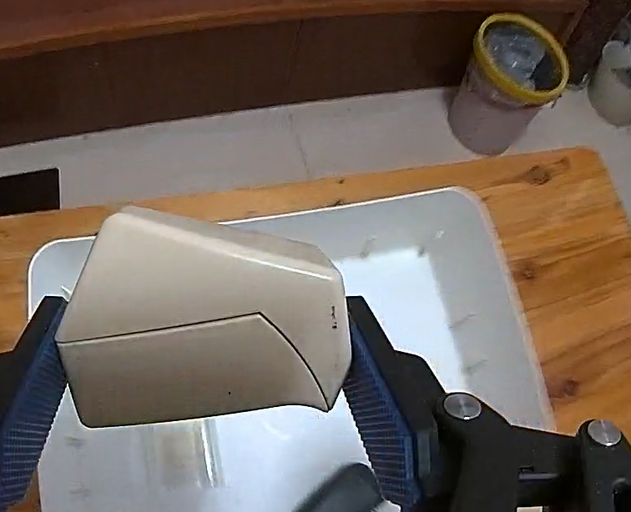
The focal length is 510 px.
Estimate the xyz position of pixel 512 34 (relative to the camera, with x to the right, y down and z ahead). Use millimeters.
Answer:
(521, -522, 1140)

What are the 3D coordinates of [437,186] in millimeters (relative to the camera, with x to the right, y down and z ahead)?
(114, -60, 462)

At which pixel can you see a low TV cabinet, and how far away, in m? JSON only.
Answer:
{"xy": [240, 9], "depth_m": 0.909}

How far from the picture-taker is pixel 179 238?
91 millimetres

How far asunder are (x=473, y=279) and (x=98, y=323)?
1.075 feet

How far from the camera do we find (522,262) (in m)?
0.45

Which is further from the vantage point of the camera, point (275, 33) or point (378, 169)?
point (378, 169)

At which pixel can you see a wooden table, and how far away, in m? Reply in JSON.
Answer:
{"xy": [566, 235], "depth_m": 0.471}

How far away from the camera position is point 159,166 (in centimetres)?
115.2

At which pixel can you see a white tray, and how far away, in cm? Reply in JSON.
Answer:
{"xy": [489, 285], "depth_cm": 35.9}

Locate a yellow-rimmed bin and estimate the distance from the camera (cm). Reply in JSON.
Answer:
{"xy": [516, 84], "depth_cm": 106.3}

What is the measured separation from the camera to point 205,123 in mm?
1221

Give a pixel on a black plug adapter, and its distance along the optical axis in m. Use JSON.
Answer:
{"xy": [337, 511], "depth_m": 0.314}

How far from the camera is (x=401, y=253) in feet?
1.39

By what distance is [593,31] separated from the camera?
1297mm

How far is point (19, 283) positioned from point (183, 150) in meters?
0.88

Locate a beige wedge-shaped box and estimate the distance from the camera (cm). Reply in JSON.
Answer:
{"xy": [198, 318], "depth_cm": 9.3}

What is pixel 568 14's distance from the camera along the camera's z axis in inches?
47.39

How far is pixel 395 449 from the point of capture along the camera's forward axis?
0.08 metres

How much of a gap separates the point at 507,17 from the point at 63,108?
1.11 meters

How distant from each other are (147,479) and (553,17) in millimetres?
1411

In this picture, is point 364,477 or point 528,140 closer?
point 364,477
